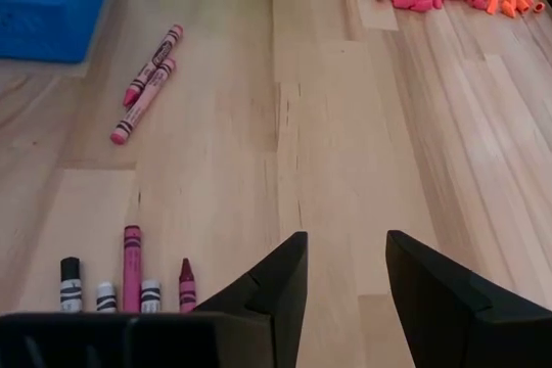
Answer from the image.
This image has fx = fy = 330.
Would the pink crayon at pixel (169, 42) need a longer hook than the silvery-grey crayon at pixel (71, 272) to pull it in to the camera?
Yes
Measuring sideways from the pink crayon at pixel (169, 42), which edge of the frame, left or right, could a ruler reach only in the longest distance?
Right
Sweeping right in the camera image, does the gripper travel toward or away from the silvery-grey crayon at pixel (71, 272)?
Away from
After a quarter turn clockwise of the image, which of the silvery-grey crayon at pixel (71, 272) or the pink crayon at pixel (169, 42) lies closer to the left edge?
The silvery-grey crayon
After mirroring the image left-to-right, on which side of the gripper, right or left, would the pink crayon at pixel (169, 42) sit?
Right
